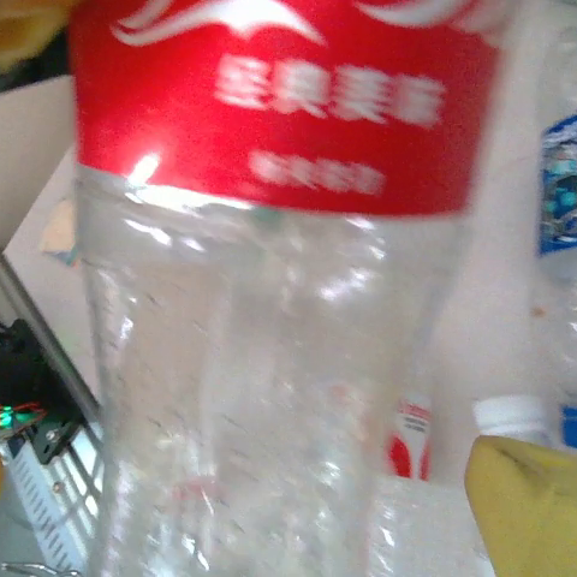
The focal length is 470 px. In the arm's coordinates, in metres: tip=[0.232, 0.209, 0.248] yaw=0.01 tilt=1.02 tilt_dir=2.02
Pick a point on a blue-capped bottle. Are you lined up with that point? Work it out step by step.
Blue-capped bottle: at (575, 295)
Going straight down, the gripper lands at: (461, 482)
Offset right in the image: about 0.075 m
Offset up in the image: about 0.083 m
Image right, in the arm's axes = (cos(yaw), sin(yaw)) = (cos(0.01), sin(0.01)) = (1.000, 0.010)
Image up, in the arm's axes = (-sin(yaw), cos(yaw)) = (-0.010, 1.000)
Move = offset right * image right + offset up * image up = 0.075 * (1.000, 0.010) + 0.083 * (-0.010, 1.000) = (0.074, 0.084) m
New position = tip + move = (0.232, 0.209) + (0.074, 0.084) = (0.306, 0.293) m
Length of the move = sqrt(0.074^2 + 0.084^2) = 0.112 m
Lined up (within 0.02 m)? 0.112 >= 0.02, so no
